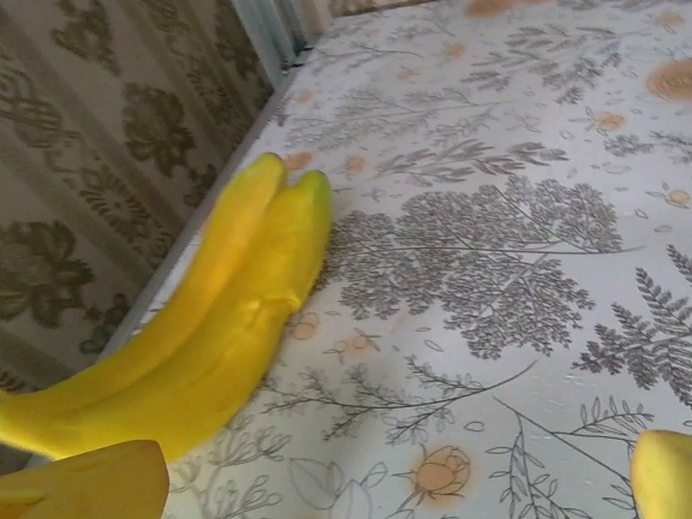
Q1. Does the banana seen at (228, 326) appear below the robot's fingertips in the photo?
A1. No.

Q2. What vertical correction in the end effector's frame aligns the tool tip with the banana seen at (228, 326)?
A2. 3 centimetres down.

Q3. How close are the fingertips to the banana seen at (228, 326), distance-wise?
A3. About 12 centimetres.

